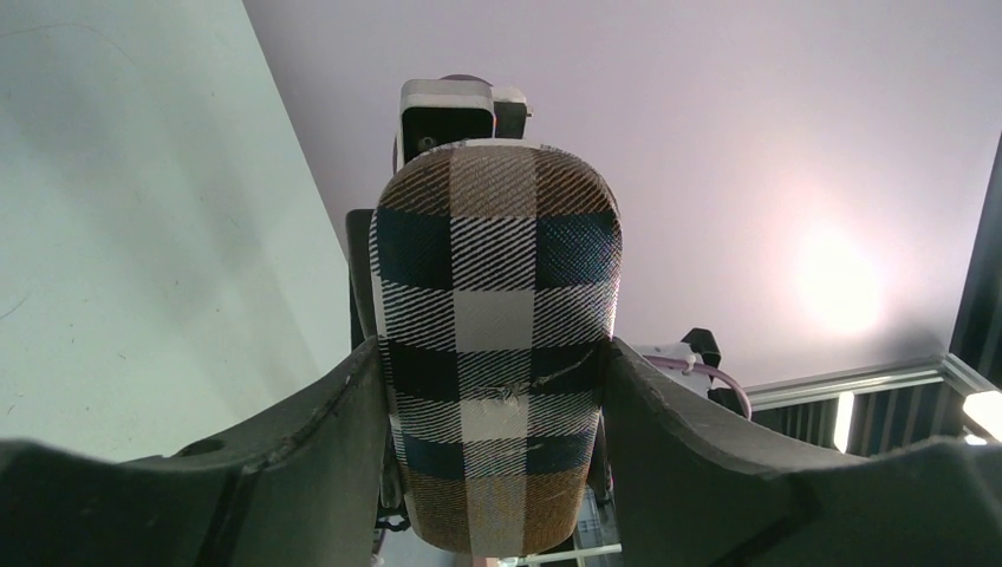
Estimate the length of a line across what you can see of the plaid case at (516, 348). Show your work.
True span ≈ 5.8 cm
Endpoints: (379, 348), (606, 348)
Apparent span = 606 - 379 = 227 px
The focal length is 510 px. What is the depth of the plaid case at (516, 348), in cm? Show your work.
Depth = focal length · true span / apparent span = 510 · 5.8 / 227 = 13.0 cm
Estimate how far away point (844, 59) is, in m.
0.651
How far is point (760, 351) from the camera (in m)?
0.879
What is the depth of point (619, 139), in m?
0.698
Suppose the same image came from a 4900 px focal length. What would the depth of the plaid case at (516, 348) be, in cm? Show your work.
Depth = focal length · true span / apparent span = 4900 · 5.8 / 227 = 125.2 cm
